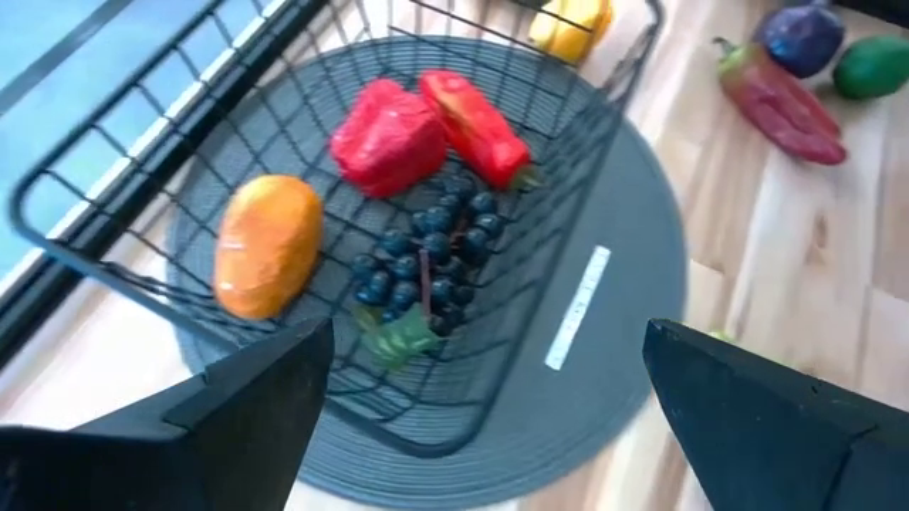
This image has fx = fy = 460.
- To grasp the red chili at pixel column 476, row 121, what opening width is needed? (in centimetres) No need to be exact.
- Around 4 cm, I'd say.
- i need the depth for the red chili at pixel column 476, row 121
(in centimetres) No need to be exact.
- 33 cm, roughly.
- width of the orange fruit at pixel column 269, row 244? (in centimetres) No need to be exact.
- I'd say 6 cm.
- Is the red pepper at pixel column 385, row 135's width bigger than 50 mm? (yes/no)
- Yes
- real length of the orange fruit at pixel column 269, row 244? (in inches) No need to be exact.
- Probably 3 in.
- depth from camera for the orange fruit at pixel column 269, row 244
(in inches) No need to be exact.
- Its depth is about 10 in.
